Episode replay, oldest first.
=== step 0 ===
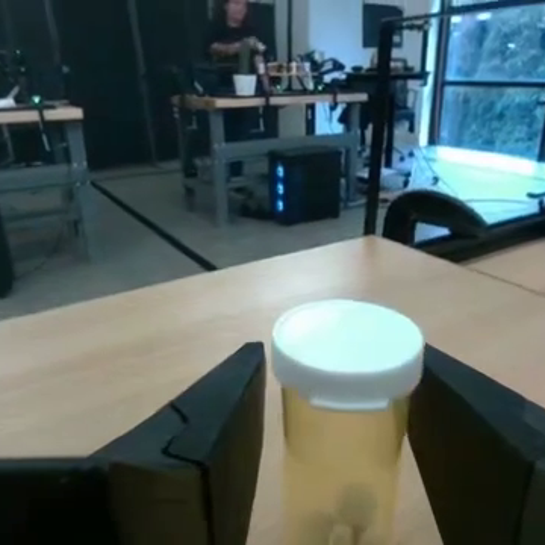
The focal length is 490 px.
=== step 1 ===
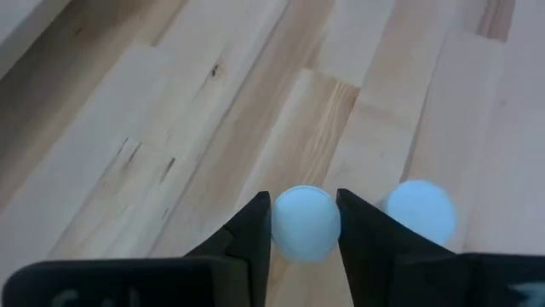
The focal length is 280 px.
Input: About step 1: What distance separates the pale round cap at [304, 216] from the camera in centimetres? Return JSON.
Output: {"answer_cm": 9.8}
